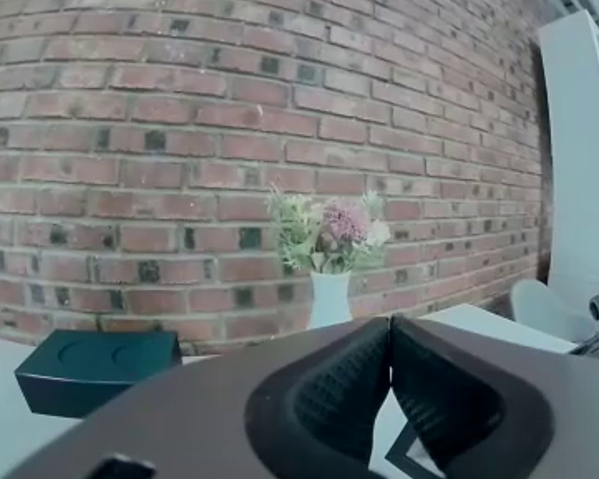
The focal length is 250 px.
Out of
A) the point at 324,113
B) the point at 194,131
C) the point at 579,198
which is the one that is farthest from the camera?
the point at 579,198

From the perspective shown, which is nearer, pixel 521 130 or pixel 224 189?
pixel 224 189

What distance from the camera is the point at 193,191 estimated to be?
1.628 feet

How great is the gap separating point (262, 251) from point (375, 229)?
10.08 inches

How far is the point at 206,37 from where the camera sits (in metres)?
0.445

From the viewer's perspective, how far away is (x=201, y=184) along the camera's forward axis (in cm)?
49.7

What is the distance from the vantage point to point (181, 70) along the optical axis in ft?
1.479

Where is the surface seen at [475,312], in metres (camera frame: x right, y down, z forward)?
(0.480, 0.233, 0.599)

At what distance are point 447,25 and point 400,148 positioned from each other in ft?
1.677

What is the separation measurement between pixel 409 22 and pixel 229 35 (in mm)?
507

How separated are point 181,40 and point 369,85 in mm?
434

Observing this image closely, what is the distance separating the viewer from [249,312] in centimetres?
55.3

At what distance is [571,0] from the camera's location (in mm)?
554

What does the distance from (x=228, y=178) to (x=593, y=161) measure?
123.1 cm

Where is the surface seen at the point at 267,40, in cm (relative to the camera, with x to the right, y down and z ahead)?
(-9.9, -42.2, 46.9)

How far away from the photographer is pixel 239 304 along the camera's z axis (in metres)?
0.546

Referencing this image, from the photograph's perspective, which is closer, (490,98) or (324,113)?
(324,113)

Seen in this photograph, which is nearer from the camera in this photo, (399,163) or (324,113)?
(324,113)

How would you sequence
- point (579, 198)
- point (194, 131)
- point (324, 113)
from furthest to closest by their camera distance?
point (579, 198) > point (324, 113) > point (194, 131)

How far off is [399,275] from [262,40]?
652 millimetres

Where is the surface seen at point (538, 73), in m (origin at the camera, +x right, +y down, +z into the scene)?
(1.101, -0.804, 0.674)

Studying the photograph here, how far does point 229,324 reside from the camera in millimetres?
547

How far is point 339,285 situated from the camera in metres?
0.373
